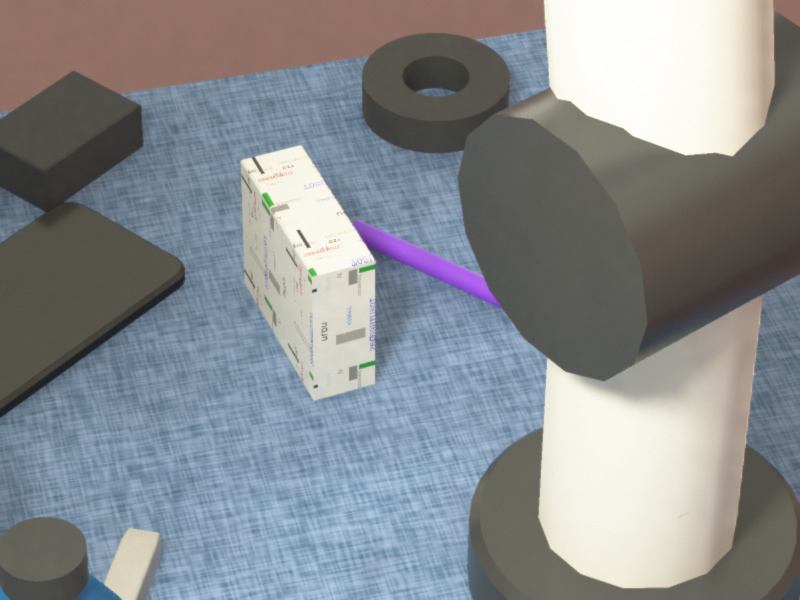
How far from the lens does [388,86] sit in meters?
1.393

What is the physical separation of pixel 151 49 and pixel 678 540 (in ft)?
4.962

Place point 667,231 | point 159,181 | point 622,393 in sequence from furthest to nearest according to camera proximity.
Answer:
point 159,181, point 622,393, point 667,231

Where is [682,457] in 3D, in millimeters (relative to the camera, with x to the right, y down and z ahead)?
(103, 57, 1083)

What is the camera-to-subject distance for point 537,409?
4.112 ft

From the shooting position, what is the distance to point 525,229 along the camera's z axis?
3.381 feet

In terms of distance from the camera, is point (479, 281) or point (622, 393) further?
point (479, 281)

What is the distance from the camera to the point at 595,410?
3.531 feet

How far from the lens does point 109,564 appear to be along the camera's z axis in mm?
1182

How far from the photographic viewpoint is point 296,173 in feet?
4.135

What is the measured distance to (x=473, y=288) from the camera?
130.2cm

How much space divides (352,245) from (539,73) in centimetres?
24.3

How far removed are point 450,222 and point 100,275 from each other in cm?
16.2

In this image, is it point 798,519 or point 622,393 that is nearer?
point 622,393

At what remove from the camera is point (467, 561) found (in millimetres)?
1174

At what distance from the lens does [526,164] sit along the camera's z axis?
101.3cm

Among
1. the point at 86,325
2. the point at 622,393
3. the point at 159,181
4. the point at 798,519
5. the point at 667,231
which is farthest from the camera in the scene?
the point at 159,181

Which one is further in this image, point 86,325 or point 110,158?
point 110,158

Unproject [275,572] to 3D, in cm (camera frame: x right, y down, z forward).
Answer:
(-5.0, 10.8, 118.0)

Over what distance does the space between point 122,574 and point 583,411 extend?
0.667ft

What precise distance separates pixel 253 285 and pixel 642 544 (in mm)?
263

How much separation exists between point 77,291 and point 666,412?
1.089 feet

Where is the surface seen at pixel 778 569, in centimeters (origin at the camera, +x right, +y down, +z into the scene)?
(14.5, 10.3, 113.5)
